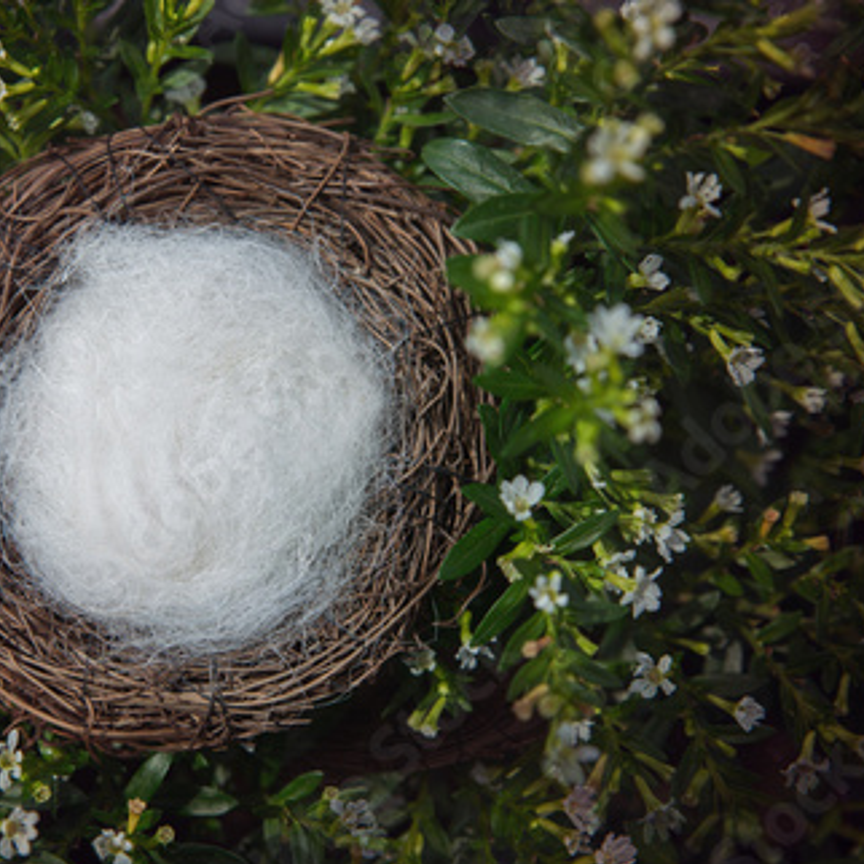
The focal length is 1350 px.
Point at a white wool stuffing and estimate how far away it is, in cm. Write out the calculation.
Location: (191, 436)
Opposite edges: (186, 650), (191, 232)
Apparent size = √((191 − 186)² + (650 − 232)²) = 418 px
Real size ≈ 8.3 cm
Distance = focal length × real size / apparent size = 1350 × 8.3 / 418 = 26.8 cm
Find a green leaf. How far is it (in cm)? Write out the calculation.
Location: (519, 119)
Opposite edges: (449, 97), (580, 132)
Apparent size = √((580 − 449)² + (132 − 97)²) = 136 px
Real size ≈ 2.5 cm
Distance = focal length × real size / apparent size = 1350 × 2.5 / 136 = 24.8 cm
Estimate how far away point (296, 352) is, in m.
0.27
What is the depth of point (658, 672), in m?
0.27
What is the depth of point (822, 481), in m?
0.29
